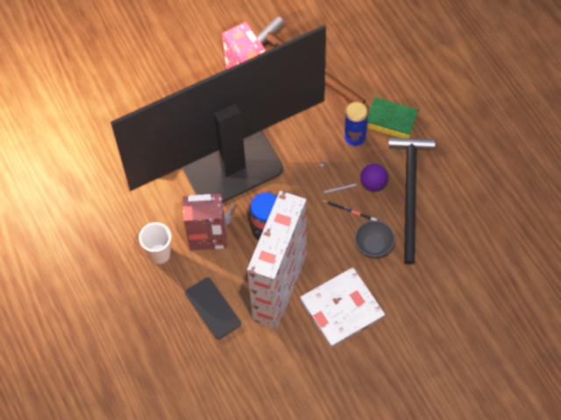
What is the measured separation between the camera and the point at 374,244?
10.026 feet

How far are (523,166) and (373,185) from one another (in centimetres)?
37.7

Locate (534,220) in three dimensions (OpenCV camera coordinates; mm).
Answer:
(603, 26, 3078)

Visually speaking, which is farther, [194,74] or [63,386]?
[194,74]

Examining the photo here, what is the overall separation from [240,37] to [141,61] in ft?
1.036

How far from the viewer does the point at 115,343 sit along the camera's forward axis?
9.733 ft

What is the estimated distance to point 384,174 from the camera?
10.094ft

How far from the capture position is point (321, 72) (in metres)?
2.985

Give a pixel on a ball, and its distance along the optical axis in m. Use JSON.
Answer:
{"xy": [373, 177], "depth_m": 3.067}

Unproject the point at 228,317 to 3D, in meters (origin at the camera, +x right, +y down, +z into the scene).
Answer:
(-0.120, 0.247, 2.980)

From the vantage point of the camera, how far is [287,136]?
10.472 ft

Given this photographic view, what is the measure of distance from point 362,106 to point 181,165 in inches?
17.77

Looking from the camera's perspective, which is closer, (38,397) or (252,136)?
(38,397)

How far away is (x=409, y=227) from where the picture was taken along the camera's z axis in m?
3.050

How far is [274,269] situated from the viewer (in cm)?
270.9

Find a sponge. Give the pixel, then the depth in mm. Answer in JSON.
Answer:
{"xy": [392, 118], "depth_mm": 3171}

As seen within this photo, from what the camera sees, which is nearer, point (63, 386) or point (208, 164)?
point (63, 386)

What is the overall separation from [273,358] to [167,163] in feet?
1.673

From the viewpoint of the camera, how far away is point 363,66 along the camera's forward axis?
3.275m
